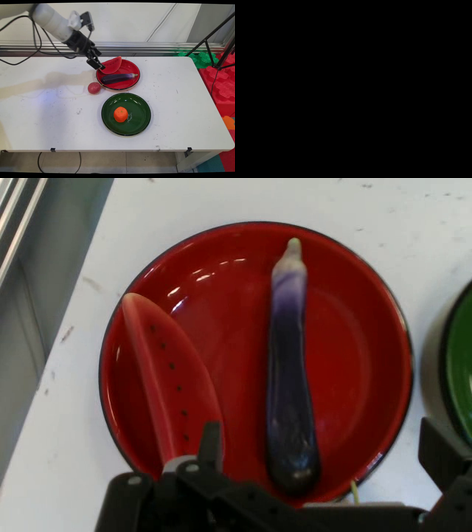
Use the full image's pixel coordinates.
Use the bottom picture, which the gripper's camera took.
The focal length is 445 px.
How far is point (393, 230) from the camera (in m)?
0.403
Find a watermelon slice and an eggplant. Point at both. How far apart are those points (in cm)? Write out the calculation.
Watermelon slice: pixel (167, 392), depth ≈ 30.6 cm
Eggplant: pixel (290, 392), depth ≈ 32.8 cm
Gap in the image plane ≈ 8.7 cm
Depth gap = 32.8 − 30.6 = 2.2 cm
Straight-line distance = √(gap in the image plane² + depth gap²) = √(8.7² + 2.2²) = 9.0 cm
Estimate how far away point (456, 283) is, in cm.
37.9
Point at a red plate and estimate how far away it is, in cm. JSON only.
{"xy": [353, 347], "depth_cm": 36.7}
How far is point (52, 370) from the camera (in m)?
0.403
